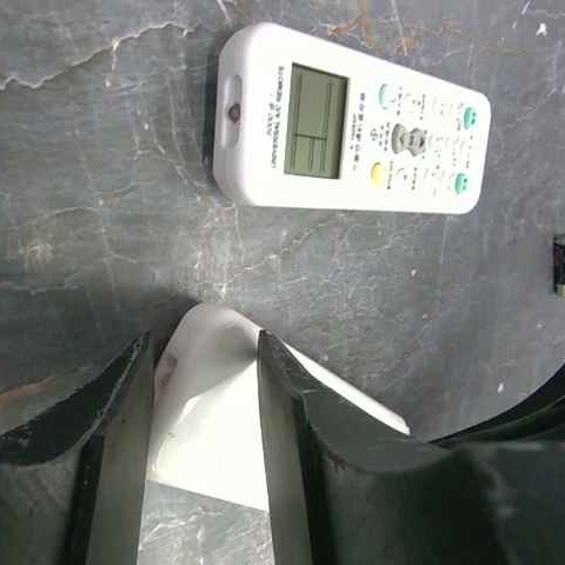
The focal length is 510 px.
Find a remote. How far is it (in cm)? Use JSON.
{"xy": [350, 134], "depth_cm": 15.8}
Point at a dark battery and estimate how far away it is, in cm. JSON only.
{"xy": [564, 238], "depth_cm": 31.7}
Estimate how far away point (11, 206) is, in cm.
12.3
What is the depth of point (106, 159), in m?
0.135
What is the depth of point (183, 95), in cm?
14.5
